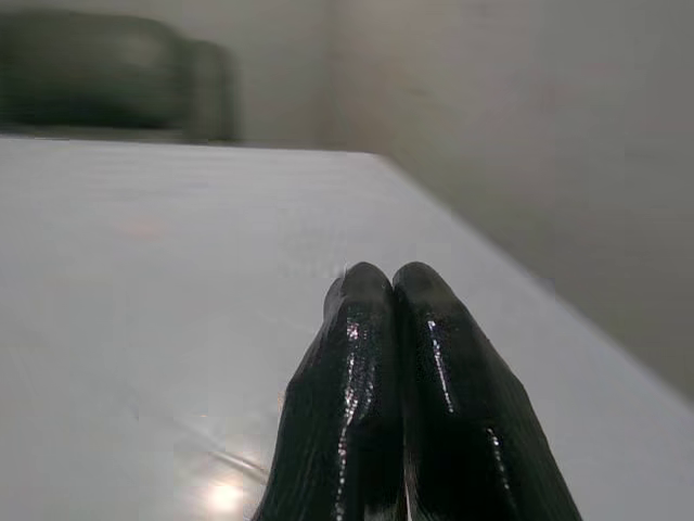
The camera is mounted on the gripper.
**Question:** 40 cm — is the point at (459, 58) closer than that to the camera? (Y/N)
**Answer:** N

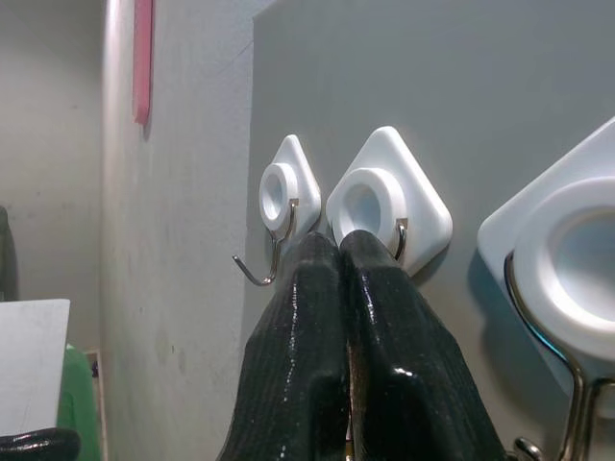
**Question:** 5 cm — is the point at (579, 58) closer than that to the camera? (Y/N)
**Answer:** N

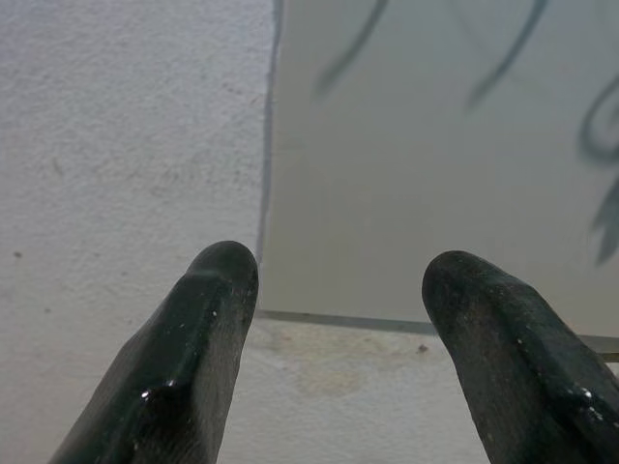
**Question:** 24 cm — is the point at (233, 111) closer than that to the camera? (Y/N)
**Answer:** Y

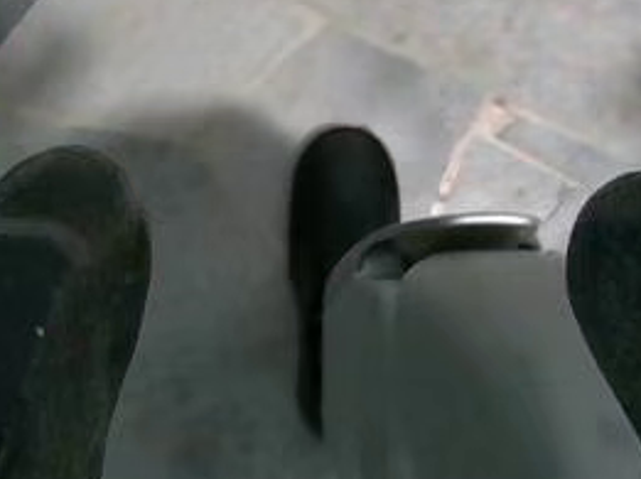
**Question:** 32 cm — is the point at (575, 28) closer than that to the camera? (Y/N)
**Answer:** N

